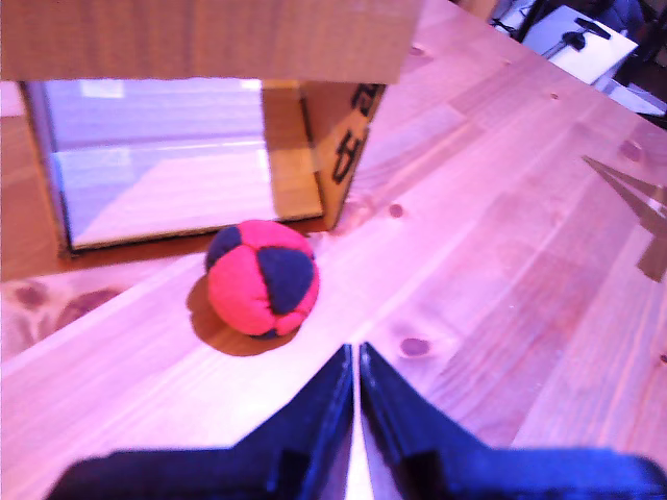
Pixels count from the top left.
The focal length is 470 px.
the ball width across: 5.1 cm
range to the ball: 20.4 cm
